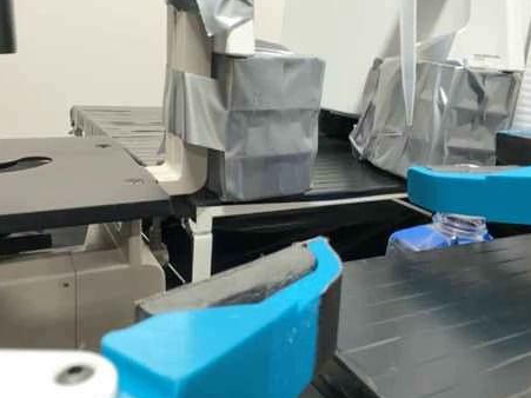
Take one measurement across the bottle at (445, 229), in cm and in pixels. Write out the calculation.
Actual span ~ 7.1 cm
Opposite edges: (390, 238), (485, 224)
Apparent span = sqrt((485 - 390)**2 + (238 - 224)**2) = 96 px
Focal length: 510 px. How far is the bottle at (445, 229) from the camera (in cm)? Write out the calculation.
Distance from the camera = focal length * actual span / apparent span = 510 * 7.1 / 96 = 37.7 cm
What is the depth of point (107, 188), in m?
0.33
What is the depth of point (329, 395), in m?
0.22
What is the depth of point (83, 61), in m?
1.09
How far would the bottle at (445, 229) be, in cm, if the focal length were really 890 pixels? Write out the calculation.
Distance from the camera = focal length * actual span / apparent span = 890 * 7.1 / 96 = 65.8 cm
